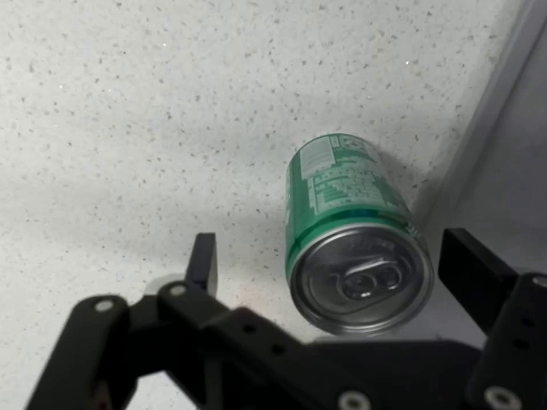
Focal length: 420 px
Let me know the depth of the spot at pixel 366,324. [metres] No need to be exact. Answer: Its depth is about 0.17 m.
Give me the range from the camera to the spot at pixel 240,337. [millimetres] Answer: I'd say 87 mm.
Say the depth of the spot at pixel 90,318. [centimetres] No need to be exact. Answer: 10 cm, roughly.
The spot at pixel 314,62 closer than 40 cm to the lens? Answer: yes
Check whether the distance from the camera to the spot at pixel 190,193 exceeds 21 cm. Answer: yes
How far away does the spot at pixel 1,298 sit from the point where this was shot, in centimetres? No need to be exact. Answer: Depth: 31 cm.
